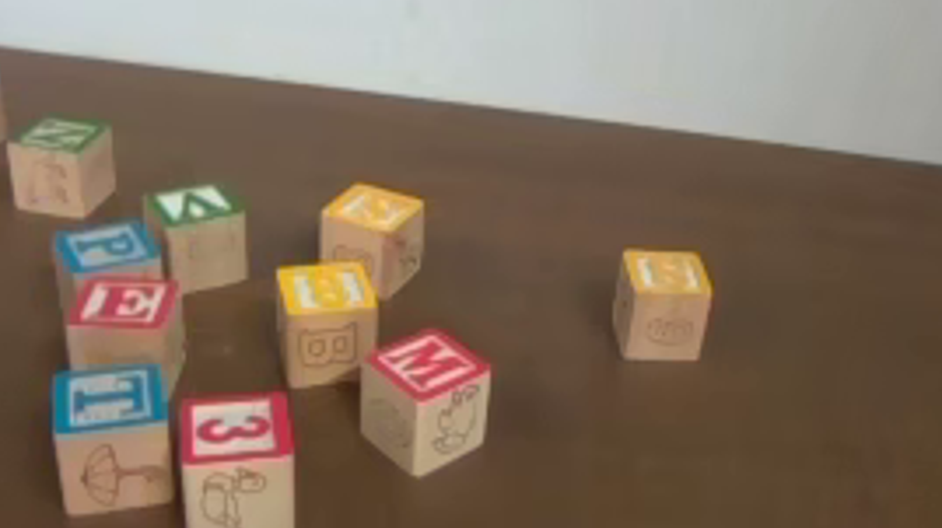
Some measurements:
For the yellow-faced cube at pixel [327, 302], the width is three centimetres.
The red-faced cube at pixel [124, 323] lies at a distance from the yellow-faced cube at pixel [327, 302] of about six centimetres.
